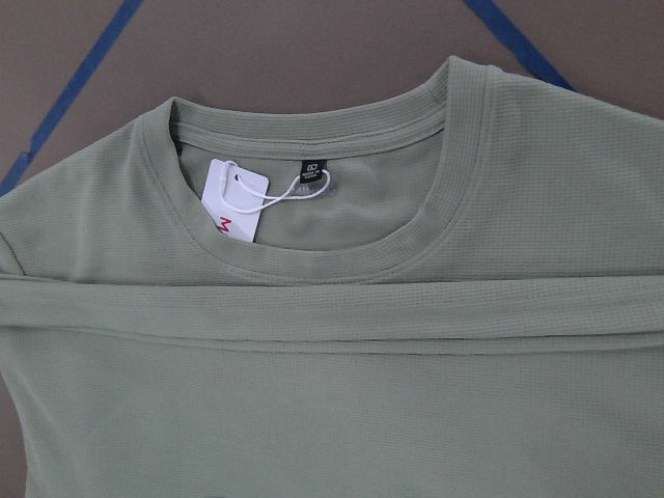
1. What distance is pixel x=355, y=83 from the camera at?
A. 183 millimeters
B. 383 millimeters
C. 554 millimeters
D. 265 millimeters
D.
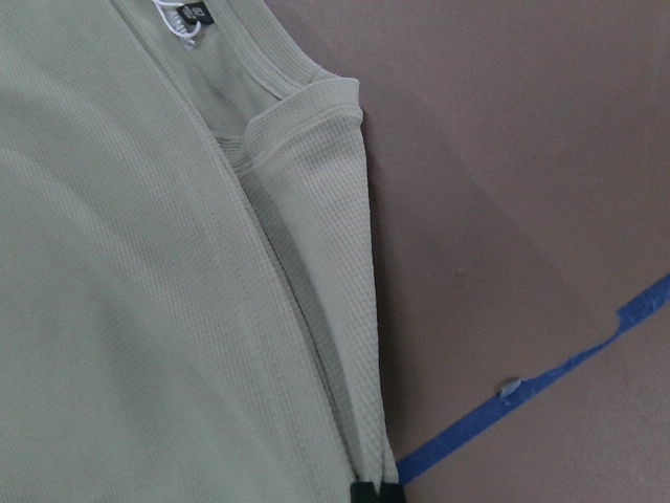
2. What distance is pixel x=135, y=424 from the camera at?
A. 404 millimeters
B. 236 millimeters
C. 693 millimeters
B.
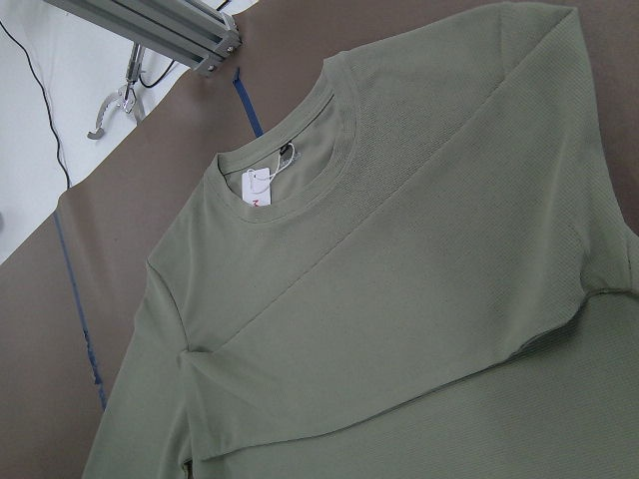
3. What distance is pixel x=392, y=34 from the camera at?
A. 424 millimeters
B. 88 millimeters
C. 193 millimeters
A.
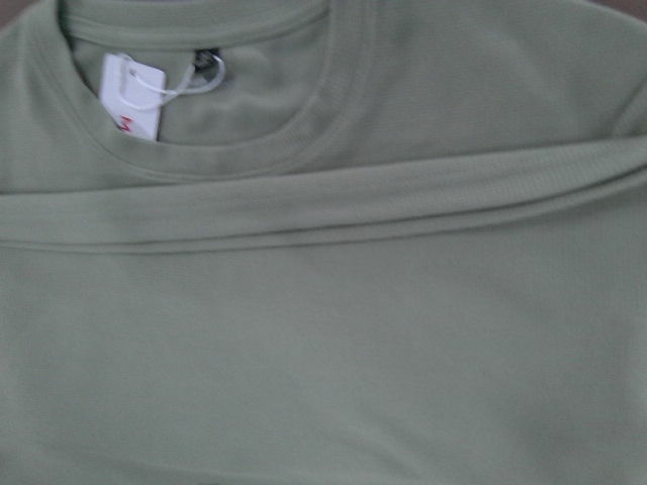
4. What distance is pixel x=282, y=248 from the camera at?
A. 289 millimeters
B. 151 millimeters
A.
